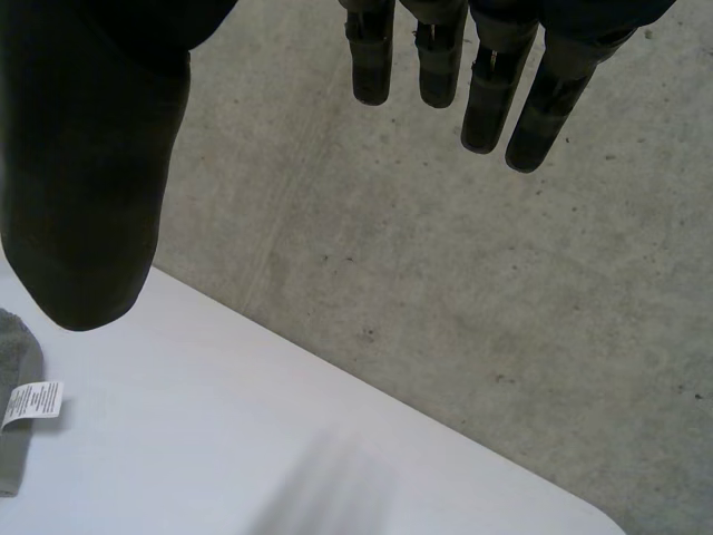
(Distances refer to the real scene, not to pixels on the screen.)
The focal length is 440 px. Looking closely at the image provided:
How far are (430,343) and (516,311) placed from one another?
133 mm

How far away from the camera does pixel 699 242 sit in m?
0.557

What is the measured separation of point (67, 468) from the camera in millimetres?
351

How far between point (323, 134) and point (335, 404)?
0.396 metres

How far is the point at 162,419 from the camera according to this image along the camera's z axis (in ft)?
1.472

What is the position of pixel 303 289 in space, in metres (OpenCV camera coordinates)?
(-0.079, 0.041, 0.708)

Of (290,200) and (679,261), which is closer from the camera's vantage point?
(679,261)

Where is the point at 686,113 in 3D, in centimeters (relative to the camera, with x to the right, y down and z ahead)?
(41.8, -18.8, 54.3)

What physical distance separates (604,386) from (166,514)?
56.5 centimetres

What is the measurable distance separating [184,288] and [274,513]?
0.450 m

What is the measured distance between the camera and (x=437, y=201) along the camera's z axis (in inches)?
25.04

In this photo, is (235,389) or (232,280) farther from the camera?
(232,280)

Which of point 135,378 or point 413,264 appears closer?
point 135,378

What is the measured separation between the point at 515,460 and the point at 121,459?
536 mm

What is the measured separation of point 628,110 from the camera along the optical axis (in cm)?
55.9

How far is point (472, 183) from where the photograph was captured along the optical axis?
62.0 centimetres

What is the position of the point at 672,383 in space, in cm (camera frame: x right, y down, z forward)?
(43.1, 16.2, 58.6)

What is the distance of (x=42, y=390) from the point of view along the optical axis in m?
0.367

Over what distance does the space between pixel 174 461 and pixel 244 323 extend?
1.055 feet

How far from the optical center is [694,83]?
0.537 meters

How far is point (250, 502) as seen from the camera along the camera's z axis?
0.401 m
